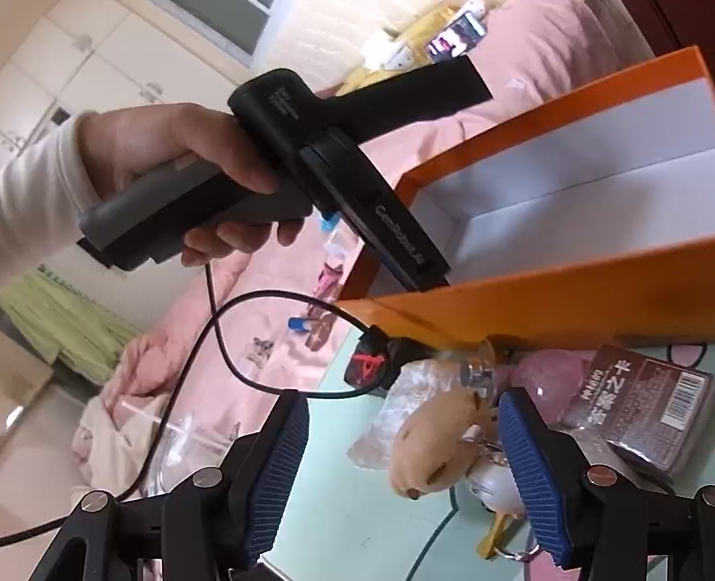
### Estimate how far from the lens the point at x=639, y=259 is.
Approx. 109 mm

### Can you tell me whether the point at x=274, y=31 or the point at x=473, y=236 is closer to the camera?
The point at x=473, y=236

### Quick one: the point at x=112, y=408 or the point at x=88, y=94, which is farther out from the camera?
The point at x=88, y=94

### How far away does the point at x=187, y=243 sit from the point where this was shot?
Approx. 196 mm

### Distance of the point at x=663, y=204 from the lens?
Approx. 178 mm

